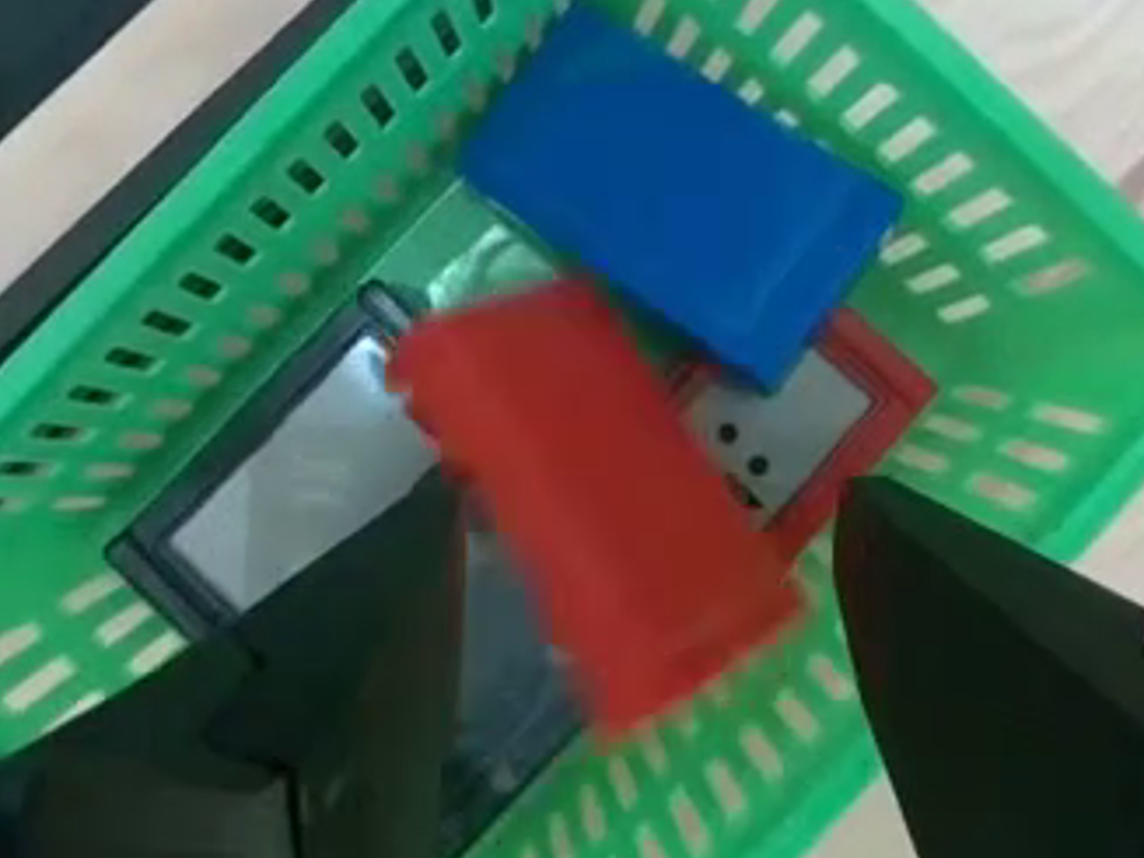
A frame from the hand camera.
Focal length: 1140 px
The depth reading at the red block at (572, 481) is 5.8 inches.
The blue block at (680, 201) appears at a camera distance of 6.7 inches.
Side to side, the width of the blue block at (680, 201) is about 1.4 inches.
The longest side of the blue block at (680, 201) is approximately 2.5 inches.
